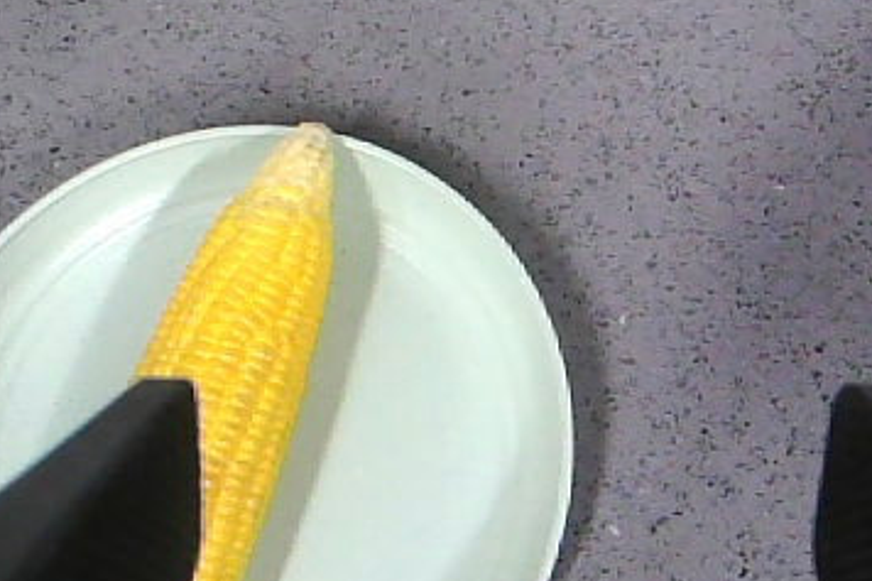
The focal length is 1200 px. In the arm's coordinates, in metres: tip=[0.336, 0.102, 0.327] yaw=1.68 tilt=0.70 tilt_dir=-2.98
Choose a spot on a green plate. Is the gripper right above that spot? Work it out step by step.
Green plate: at (449, 430)
Going straight down, the gripper lands at: (533, 543)
Offset right in the picture ~ -0.026 m
Offset up in the picture ~ 0.033 m
Picture right, in the arm's axes = (cos(yaw), sin(yaw)) = (cos(1.68), sin(1.68)) = (-0.109, 0.994)
Picture up, in the arm's axes = (-sin(yaw), cos(yaw)) = (-0.994, -0.109)
Move = offset right * picture right + offset up * picture up = -0.026 * (-0.109, 0.994) + 0.033 * (-0.994, -0.109) = (-0.030, -0.029) m
Target = tip + move = (0.336, 0.102) + (-0.030, -0.029) = (0.306, 0.073) m
Length of the move = sqrt((-0.030)**2 + (-0.029)**2) = 0.042 m
Lined up (within 0.02 m)? 0.042 >= 0.02, so no
